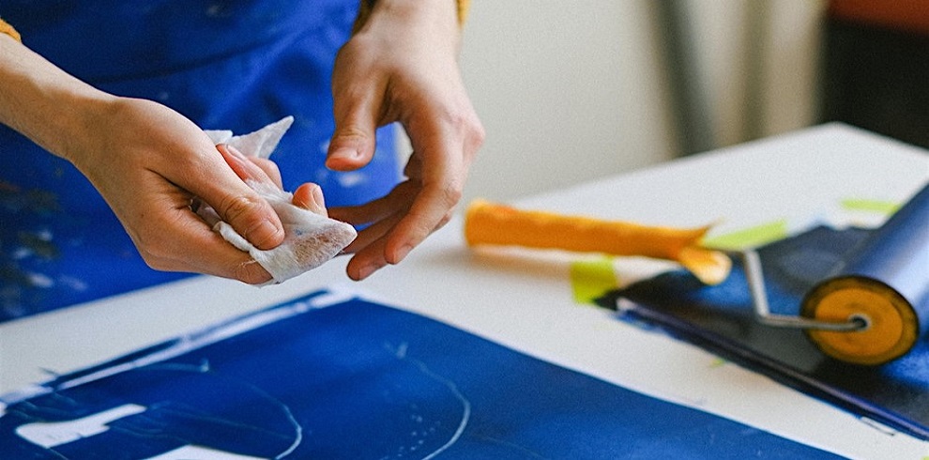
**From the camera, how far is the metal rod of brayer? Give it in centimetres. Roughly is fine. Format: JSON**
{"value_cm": 95}

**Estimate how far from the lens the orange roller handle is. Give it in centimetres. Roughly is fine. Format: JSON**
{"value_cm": 109}

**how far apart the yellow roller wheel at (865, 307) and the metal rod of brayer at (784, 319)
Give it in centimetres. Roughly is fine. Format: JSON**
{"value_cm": 5}

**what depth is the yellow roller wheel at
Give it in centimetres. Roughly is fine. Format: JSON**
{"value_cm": 91}

